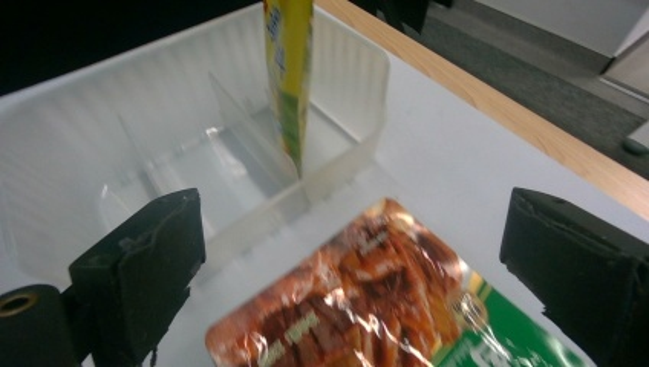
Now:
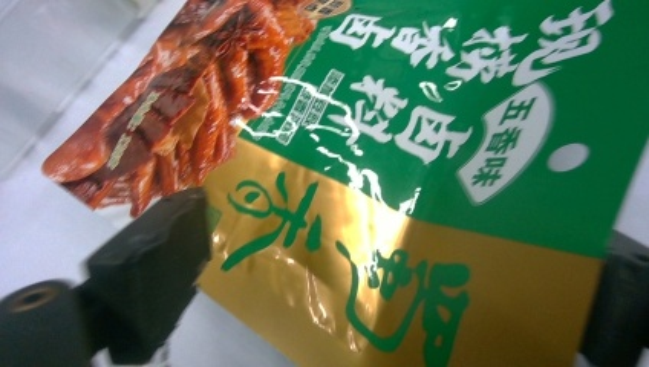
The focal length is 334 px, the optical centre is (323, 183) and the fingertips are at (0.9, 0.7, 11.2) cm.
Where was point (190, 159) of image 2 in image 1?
out of view
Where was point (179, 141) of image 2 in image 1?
out of view
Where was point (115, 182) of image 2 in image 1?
out of view
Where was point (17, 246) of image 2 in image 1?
out of view
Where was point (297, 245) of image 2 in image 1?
out of view
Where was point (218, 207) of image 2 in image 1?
out of view
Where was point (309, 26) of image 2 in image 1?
[455, 331]
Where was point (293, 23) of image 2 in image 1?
[441, 318]
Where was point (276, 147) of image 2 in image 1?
out of view
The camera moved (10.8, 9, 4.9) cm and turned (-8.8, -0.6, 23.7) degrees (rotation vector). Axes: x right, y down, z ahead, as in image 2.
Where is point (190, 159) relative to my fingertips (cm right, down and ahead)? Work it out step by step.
Match in image 1: out of view, so can't triangulate
Estimated depth ≈ 14.4 cm
Right of the camera = (x − centre x) × depth / focal length = (190 − 323) × 14.4 / 334 = -5.7 cm
Down from the camera = (y − centre y) × depth / focal length = (159 − 183) × 14.4 / 334 = -1.0 cm
From the fingertips = (right, down, depth) − fingertips = (-5.7, -1.0, 14.4) − (0.9, 0.7, 11.2) = (-6.6, -1.7, 3.2) cm
Would closing now pinch that exact spot? no
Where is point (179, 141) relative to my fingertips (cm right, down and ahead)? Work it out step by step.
Match in image 1: out of view, so can't triangulate
Estimated depth ≈ 14.9 cm
Right of the camera = (x − centre x) × depth / focal length = (179 − 323) × 14.9 / 334 = -6.4 cm
Down from the camera = (y − centre y) × depth / focal length = (141 − 183) × 14.9 / 334 = -1.9 cm
From the fingertips = (right, down, depth) − fingertips = (-6.4, -1.9, 14.9) − (0.9, 0.7, 11.2) = (-7.3, -2.6, 3.7) cm
Would closing now pinch that exact spot? no
